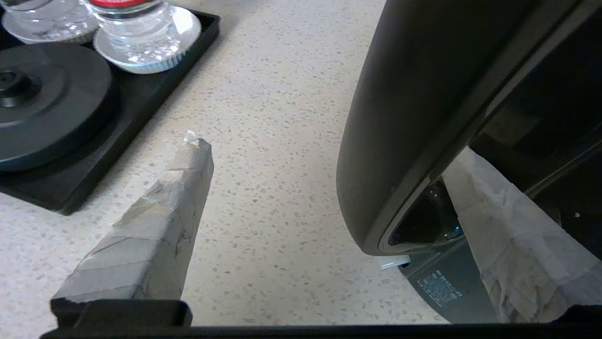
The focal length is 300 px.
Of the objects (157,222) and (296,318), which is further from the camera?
(296,318)

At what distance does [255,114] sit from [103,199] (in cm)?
13.5

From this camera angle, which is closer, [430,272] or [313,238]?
[430,272]

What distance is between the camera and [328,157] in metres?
0.240

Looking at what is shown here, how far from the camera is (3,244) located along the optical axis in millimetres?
198

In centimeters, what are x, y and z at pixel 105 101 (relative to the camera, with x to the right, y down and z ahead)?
(-16.6, -5.7, 25.1)

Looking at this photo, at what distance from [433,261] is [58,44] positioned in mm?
358

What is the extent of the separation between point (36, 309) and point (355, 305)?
0.191 meters

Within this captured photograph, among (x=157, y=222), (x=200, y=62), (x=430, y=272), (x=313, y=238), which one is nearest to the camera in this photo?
(x=157, y=222)

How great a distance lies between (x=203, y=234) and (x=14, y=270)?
0.388 feet

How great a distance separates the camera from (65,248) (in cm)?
19.8

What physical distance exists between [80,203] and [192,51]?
171 millimetres

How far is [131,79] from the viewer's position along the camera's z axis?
0.283 m

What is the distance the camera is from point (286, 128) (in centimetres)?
25.7

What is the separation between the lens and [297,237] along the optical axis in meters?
0.204

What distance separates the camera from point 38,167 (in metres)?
0.229

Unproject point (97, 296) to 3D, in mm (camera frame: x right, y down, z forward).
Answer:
(-42, 26, 60)

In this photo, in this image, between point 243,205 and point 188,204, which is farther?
point 243,205

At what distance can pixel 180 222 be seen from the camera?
0.082 m

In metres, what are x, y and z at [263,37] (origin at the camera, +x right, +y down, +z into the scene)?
(-0.042, -0.143, 0.325)

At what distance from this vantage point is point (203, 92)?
0.930ft

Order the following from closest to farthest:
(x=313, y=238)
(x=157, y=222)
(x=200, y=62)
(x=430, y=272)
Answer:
1. (x=157, y=222)
2. (x=430, y=272)
3. (x=313, y=238)
4. (x=200, y=62)

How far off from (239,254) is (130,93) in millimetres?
187
